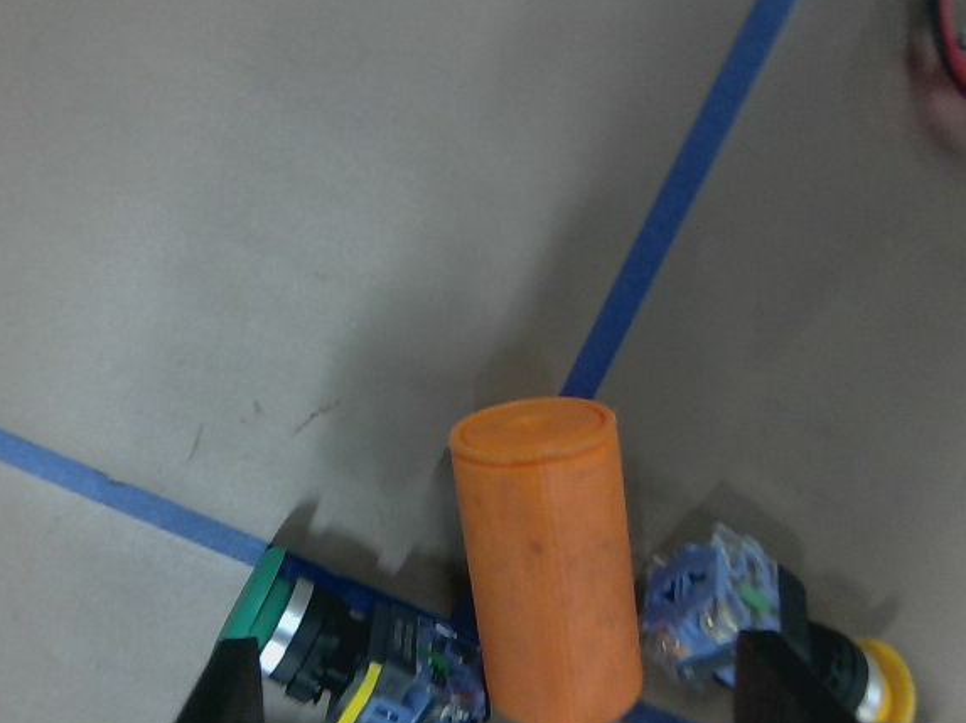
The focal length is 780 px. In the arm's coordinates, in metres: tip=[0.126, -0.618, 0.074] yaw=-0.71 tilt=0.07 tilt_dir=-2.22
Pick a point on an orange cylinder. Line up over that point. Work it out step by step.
Orange cylinder: pixel (536, 462)
Where the gripper would land: (477, 551)
Error right in the image ≈ 0.014 m
Error up in the image ≈ 0.027 m
Image right, in the arm's axes = (cos(yaw), sin(yaw)) = (cos(-0.71), sin(-0.71)) = (0.758, -0.652)
Image up, in the arm's axes = (-sin(yaw), cos(yaw)) = (0.652, 0.758)
Move = error right × image right + error up × image up = 0.014 × (0.758, -0.652) + 0.027 × (0.652, 0.758) = (0.028, 0.011) m
Goal = tip + move = (0.126, -0.618) + (0.028, 0.011) = (0.154, -0.607) m
Distance to move = √(0.028² + 0.011²) = 0.030 m
Already lined up (within 0.02 m)? 0.030 ≥ 0.02, so no
